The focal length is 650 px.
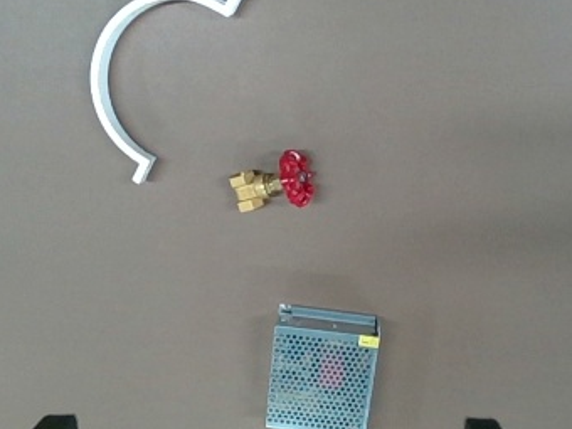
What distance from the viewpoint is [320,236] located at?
0.628 meters

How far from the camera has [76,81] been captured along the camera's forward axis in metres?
0.613

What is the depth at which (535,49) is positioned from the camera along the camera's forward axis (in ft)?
1.868

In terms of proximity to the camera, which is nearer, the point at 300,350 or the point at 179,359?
the point at 300,350

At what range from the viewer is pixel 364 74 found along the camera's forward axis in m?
0.588

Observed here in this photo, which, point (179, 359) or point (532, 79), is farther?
point (179, 359)

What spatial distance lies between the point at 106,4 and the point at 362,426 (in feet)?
1.529

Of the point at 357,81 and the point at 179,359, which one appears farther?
the point at 179,359

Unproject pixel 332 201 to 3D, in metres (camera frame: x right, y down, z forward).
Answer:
(0.044, -0.013, 0.618)

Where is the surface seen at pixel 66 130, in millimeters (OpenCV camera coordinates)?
(-208, -80, 625)

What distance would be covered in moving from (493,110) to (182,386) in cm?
41.3

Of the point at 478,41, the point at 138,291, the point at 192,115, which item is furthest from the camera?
the point at 138,291

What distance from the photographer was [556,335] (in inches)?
24.83

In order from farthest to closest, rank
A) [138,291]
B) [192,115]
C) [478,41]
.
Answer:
[138,291]
[192,115]
[478,41]

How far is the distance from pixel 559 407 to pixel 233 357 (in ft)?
1.097

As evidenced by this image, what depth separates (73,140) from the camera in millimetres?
627

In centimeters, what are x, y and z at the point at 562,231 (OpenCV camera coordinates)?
(26.2, 1.6, 60.6)

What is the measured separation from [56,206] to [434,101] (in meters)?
0.376

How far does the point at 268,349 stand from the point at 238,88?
0.854ft

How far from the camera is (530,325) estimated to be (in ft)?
2.069

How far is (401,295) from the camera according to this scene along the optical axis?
635 millimetres

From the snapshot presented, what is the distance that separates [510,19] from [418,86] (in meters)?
0.099

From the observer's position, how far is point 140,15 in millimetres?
594
